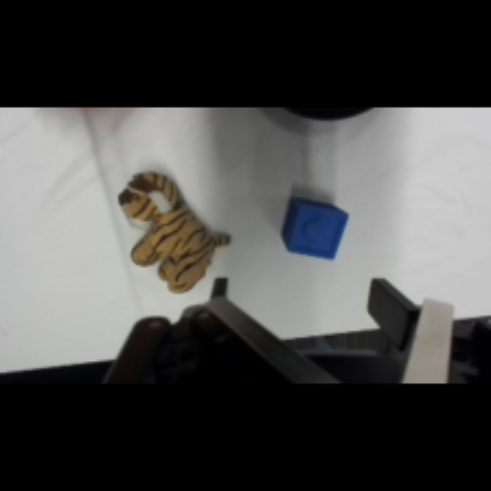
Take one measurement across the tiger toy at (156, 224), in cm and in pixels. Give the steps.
Real size ≈ 12.0 cm
Opposite edges: (122, 191), (204, 270)
Size in the image = √((204 - 122)² + (270 - 191)²) = 114 px
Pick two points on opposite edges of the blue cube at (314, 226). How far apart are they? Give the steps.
Real size ≈ 6.0 cm
Opposite edges: (307, 256), (320, 202)
Size in the image = √((320 - 307)² + (256 - 202)²) = 56 px
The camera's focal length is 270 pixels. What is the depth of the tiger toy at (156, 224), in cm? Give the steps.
Distance = focal length × real size / size in the image = 270 × 12.0 / 114 = 28.4 cm
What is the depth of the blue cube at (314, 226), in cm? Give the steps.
Distance = focal length × real size / size in the image = 270 × 6.0 / 56 = 28.9 cm
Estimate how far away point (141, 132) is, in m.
0.300
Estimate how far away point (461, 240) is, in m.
0.352
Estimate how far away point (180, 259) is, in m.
0.290
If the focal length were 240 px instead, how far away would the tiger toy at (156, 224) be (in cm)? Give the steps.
Distance = focal length × real size / size in the image = 240 × 12.0 / 114 = 25.3 cm
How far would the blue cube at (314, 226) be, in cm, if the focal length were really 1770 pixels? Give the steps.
Distance = focal length × real size / size in the image = 1770 × 6.0 / 56 = 189.6 cm
